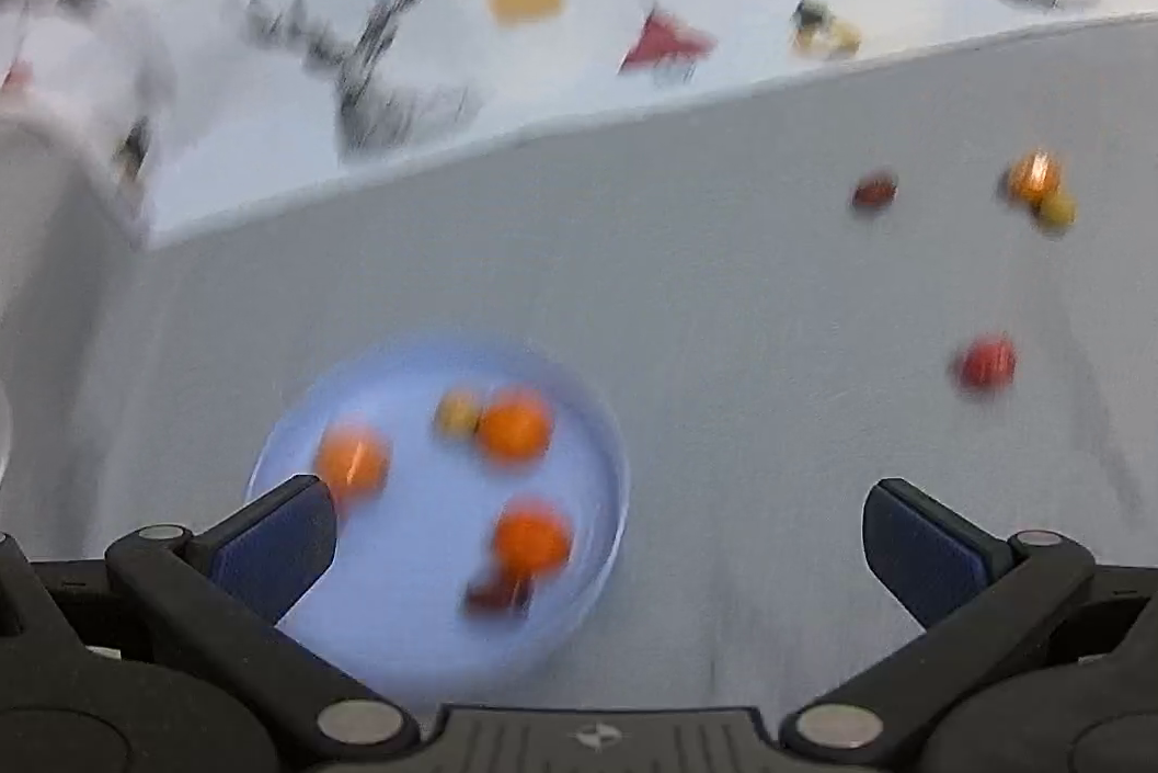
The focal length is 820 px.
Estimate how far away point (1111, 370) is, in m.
0.421
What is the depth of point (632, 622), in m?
0.364
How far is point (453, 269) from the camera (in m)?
0.534
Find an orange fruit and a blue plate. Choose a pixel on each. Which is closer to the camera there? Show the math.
Orange fruit: at (516, 424), depth ~ 41.6 cm
Blue plate: at (388, 617), depth ~ 36.8 cm
Comparison: 36.8 < 41.6
Closer to the camera: blue plate
